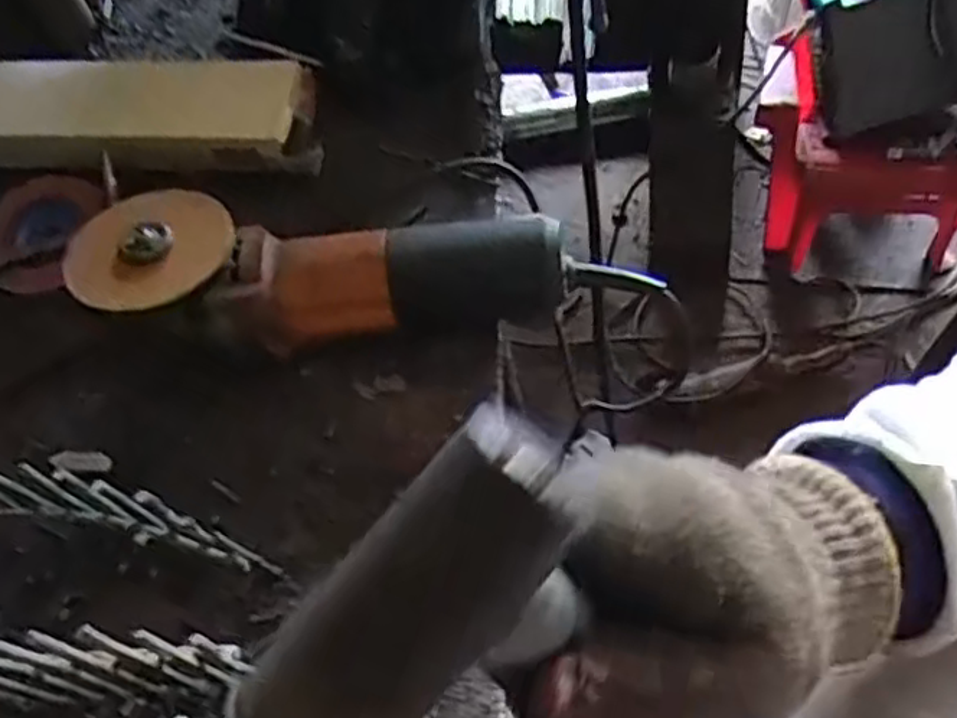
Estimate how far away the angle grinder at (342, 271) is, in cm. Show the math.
Edge pixels: (65, 259), (563, 295)
True size ≈ 30.2 cm
Apparent size = √((563 − 65)² + (295 − 259)²) = 499 px
Focal length ≈ 860 px
Distance from the camera = focal length × true size / apparent size = 860 × 30.2 / 499 = 52.0 cm
